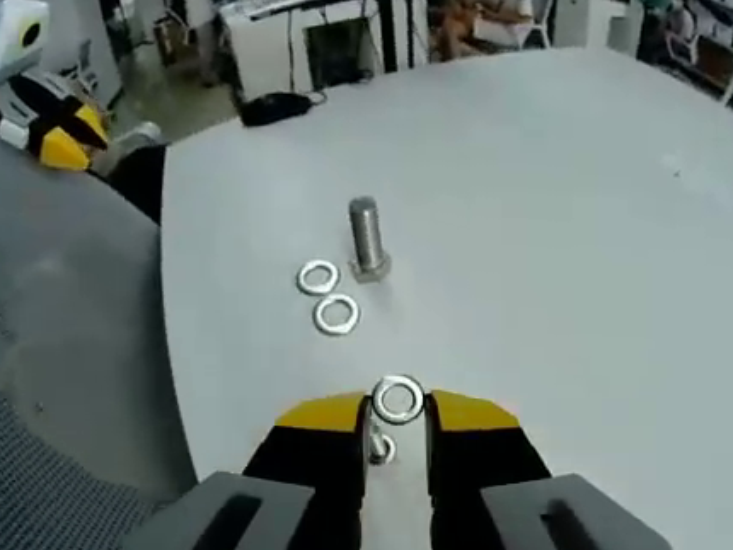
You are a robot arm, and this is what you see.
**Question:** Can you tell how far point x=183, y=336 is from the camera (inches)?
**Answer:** 10.5 in or so.

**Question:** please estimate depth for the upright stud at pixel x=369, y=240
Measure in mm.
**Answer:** The depth is 259 mm.

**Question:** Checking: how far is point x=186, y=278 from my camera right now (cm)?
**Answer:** Close to 30.9 cm.

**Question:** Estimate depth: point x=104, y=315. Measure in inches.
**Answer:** Depth: 9.9 in.

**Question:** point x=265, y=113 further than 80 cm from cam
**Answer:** no

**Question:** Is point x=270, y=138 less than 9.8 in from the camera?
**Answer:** no

